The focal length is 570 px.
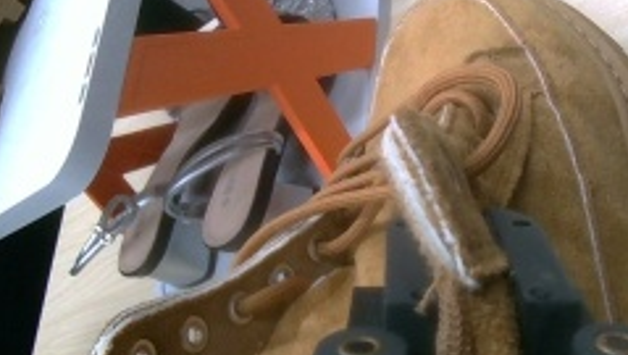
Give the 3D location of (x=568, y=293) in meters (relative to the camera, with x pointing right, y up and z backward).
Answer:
(0.035, -0.016, -0.074)

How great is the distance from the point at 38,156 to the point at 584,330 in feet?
0.815

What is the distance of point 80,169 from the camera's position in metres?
0.235

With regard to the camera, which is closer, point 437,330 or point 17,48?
point 437,330

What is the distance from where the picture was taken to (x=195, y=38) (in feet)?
0.921

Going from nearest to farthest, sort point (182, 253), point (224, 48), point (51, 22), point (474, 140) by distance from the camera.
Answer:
point (474, 140) < point (224, 48) < point (51, 22) < point (182, 253)

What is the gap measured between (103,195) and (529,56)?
0.394 meters

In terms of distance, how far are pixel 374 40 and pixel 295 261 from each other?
0.258 metres

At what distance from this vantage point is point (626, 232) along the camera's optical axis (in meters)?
0.127

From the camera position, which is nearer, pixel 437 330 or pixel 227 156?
pixel 437 330

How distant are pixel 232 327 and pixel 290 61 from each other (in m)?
0.203

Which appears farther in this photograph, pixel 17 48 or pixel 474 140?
pixel 17 48

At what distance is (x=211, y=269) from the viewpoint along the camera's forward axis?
447mm

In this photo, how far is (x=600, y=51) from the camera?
169 millimetres

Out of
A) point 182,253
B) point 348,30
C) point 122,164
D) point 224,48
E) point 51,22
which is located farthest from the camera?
point 122,164

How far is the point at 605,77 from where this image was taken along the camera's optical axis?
0.160 m

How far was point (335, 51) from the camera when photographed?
353mm

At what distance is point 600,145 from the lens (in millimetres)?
142

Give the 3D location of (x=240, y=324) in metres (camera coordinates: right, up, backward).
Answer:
(-0.018, -0.038, -0.148)

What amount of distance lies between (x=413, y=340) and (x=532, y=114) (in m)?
0.097

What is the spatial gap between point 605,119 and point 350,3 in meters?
0.298

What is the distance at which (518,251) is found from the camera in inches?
3.41

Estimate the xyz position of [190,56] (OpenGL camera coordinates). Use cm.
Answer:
(-5.5, 5.5, -27.6)
